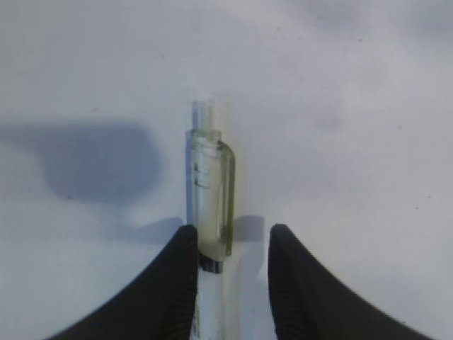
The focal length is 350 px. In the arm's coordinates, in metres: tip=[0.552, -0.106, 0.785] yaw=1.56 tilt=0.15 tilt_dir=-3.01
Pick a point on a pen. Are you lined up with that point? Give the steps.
Pen: pixel (209, 198)
Spot straight below the gripper: (233, 239)
Error right in the image ≈ -0.009 m
Error up in the image ≈ 0.017 m
Image right, in the arm's axes = (cos(yaw), sin(yaw)) = (cos(1.56), sin(1.56)) = (0.011, 1.000)
Image up, in the arm's axes = (-sin(yaw), cos(yaw)) = (-1.000, 0.011)
Move = error right · image right + error up · image up = -0.009 · (0.011, 1.000) + 0.017 · (-1.000, 0.011) = (-0.017, -0.009) m
Goal = tip + move = (0.552, -0.106) + (-0.017, -0.009) = (0.535, -0.115) m
Distance to move = √((-0.017)² + (-0.009)²) = 0.019 m
Lined up (within 0.02 m)? 0.019 < 0.02, so yes
